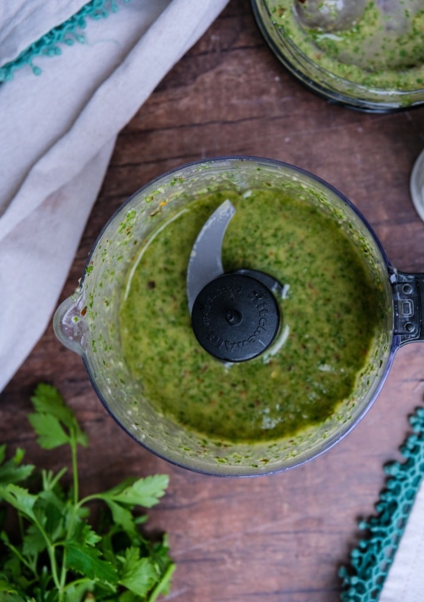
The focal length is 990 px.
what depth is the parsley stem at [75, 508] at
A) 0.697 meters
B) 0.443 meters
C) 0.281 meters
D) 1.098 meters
B

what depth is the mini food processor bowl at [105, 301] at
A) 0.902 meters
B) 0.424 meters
B

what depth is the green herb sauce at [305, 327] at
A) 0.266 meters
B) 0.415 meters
B

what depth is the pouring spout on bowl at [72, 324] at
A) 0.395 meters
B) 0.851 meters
A

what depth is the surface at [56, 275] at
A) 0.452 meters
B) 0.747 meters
A

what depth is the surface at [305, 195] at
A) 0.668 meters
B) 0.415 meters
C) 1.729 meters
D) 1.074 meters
B

